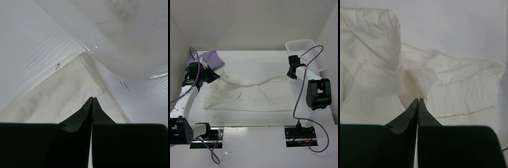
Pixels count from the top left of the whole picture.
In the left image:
Operator: Looking at this photo, what's the depth of the hem at pixel (97,79) (meters)? Number only.
Robot: 0.195
Operator: Please compute the straight-line distance between the hem at pixel (97,79) and point (34,11). In meters, please. Number only.
Robot: 0.122
Operator: what is distance of point (102,59) to the camera
In meters, please. Number only.
Robot: 0.187
